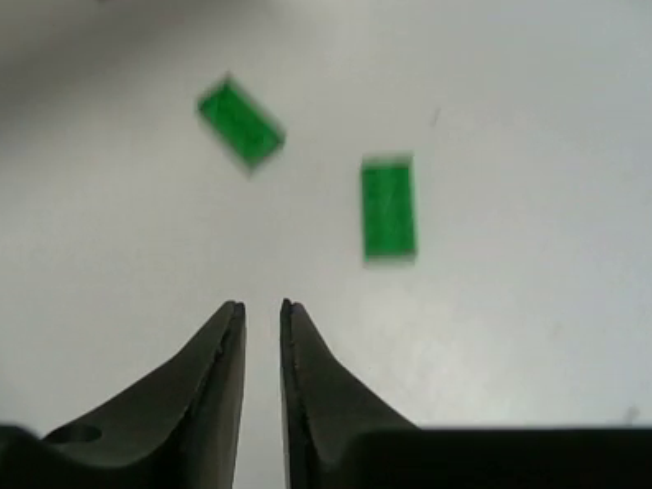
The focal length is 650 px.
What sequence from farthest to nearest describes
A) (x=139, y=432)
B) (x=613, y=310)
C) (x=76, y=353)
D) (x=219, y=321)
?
(x=76, y=353) → (x=613, y=310) → (x=219, y=321) → (x=139, y=432)

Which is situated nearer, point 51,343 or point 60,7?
point 51,343

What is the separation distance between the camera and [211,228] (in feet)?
1.36

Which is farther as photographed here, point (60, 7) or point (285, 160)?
point (60, 7)

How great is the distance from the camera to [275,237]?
0.41 m

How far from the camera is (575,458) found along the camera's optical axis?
0.03 m

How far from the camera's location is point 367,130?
424 millimetres

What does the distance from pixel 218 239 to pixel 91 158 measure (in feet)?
0.39

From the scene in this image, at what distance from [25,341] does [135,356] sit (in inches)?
3.09

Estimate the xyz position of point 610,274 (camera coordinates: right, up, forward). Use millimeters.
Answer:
(158, -17, 368)

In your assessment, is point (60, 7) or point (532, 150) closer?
point (532, 150)

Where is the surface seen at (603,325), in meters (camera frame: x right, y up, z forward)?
(0.151, -0.044, 0.358)

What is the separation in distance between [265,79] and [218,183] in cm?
8.4

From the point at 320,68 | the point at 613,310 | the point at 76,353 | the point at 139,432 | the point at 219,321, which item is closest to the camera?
the point at 139,432

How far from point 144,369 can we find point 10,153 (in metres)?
0.20

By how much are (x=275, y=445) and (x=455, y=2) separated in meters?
0.32

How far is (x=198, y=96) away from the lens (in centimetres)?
45.5

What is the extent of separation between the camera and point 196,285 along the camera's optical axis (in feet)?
1.32

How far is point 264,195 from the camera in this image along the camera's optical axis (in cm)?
41.8

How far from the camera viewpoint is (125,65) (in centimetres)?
47.5

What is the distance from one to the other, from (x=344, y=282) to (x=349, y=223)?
0.126ft

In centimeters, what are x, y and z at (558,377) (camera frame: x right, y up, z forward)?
(12.4, -7.1, 35.2)

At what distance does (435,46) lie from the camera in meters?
0.44
